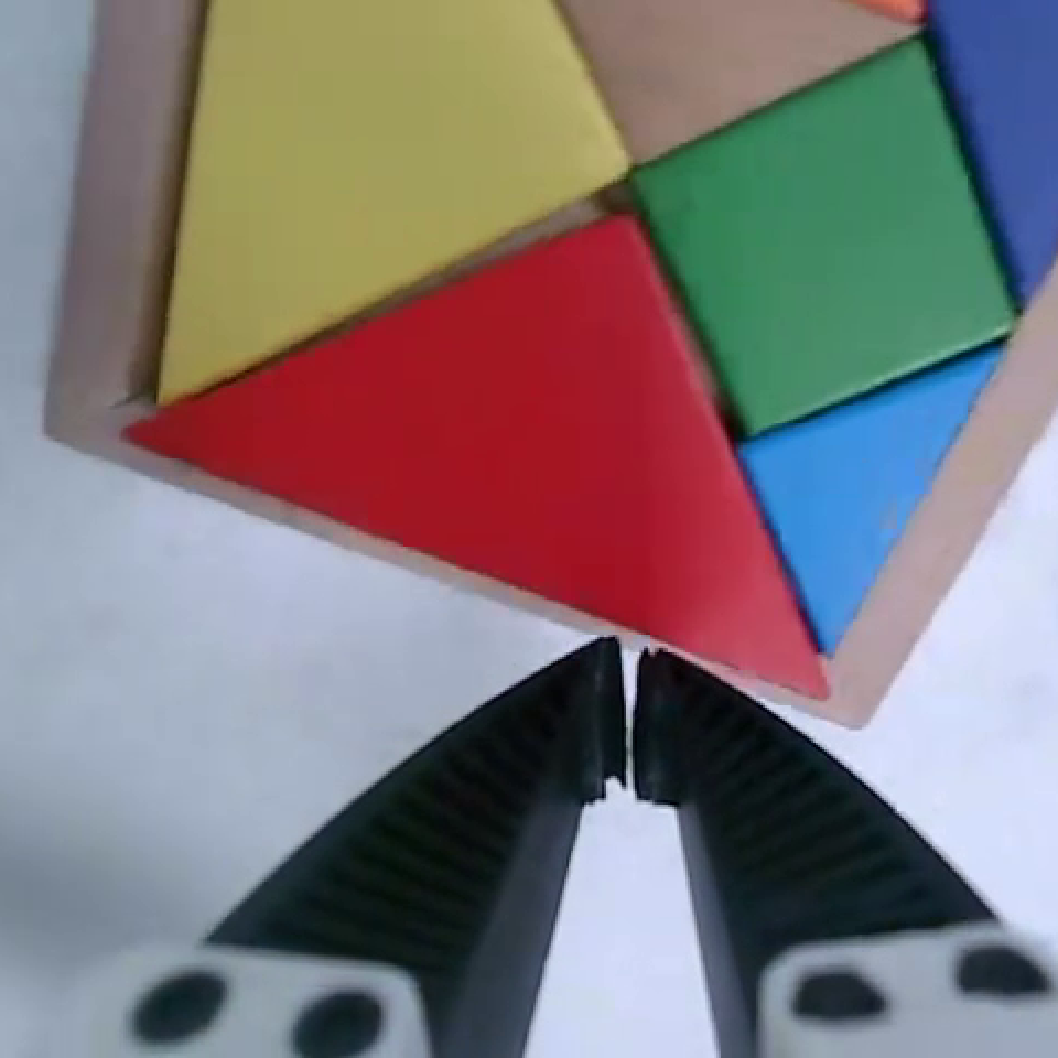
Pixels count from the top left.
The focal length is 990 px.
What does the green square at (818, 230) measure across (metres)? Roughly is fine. around 0.04 m
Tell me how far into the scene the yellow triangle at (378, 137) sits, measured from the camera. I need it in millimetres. around 117 mm
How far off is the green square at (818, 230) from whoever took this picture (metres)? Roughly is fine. around 0.12 m
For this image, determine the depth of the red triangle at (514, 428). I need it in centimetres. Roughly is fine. around 13 cm
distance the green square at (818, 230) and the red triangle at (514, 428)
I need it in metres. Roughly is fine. around 0.05 m
